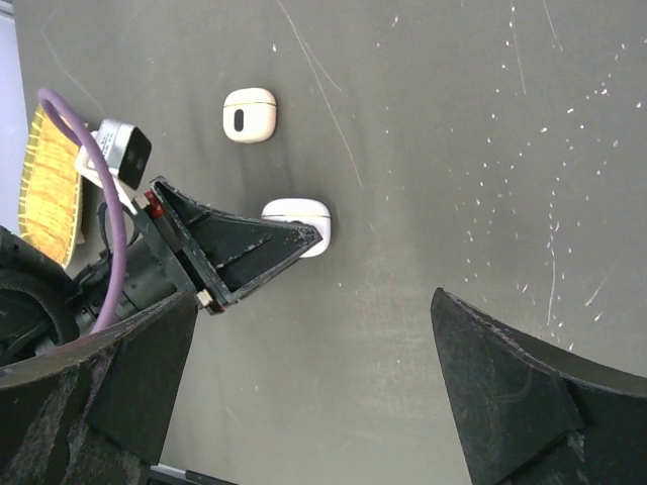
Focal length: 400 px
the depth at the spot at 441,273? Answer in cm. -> I'd estimate 27.1 centimeters.
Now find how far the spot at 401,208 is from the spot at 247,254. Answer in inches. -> Straight line: 4.5 inches.
